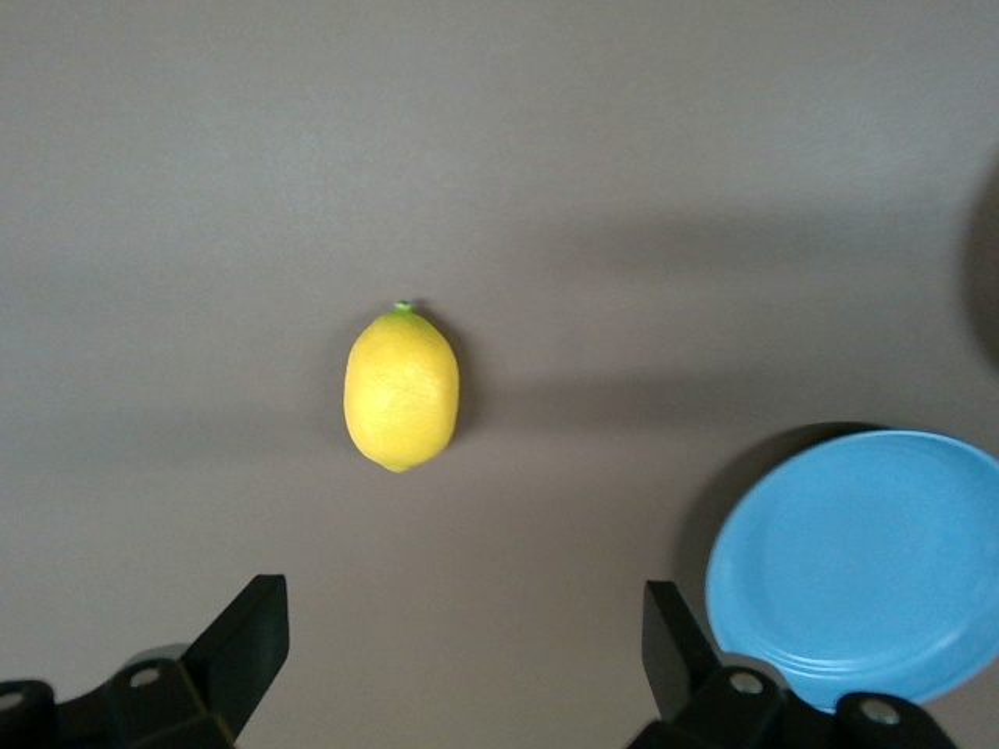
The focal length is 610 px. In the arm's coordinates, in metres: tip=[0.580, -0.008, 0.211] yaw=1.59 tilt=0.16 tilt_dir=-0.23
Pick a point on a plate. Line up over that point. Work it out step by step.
Plate: pixel (854, 562)
Where the gripper would land: (500, 399)
Gap right in the picture ~ 0.225 m
Gap up in the picture ~ -0.110 m
Picture right, in the arm's axes = (cos(yaw), sin(yaw)) = (cos(1.59), sin(1.59)) = (-0.019, 1.000)
Picture up, in the arm's axes = (-sin(yaw), cos(yaw)) = (-1.000, -0.019)
Move = gap right * picture right + gap up * picture up = 0.225 * (-0.019, 1.000) + (-0.110) * (-1.000, -0.019) = (0.106, 0.227) m
Target = tip + move = (0.580, -0.008) + (0.106, 0.227) = (0.686, 0.219) m
Length of the move = sqrt(0.106**2 + 0.227**2) = 0.251 m
Lined up before moving (within 0.02 m)? 0.251 >= 0.02, so no
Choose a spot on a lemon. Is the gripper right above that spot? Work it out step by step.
Lemon: pixel (400, 383)
Where the gripper would land: (500, 399)
Gap right in the picture ~ -0.049 m
Gap up in the picture ~ 0.025 m
Picture right, in the arm's axes = (cos(yaw), sin(yaw)) = (cos(1.59), sin(1.59)) = (-0.019, 1.000)
Picture up, in the arm's axes = (-sin(yaw), cos(yaw)) = (-1.000, -0.019)
Move = gap right * picture right + gap up * picture up = -0.049 * (-0.019, 1.000) + 0.025 * (-1.000, -0.019) = (-0.024, -0.049) m
Target = tip + move = (0.580, -0.008) + (-0.024, -0.049) = (0.556, -0.057) m
Length of the move = sqrt((-0.024)**2 + (-0.049)**2) = 0.055 m
Lined up (within 0.02 m)? 0.055 >= 0.02, so no
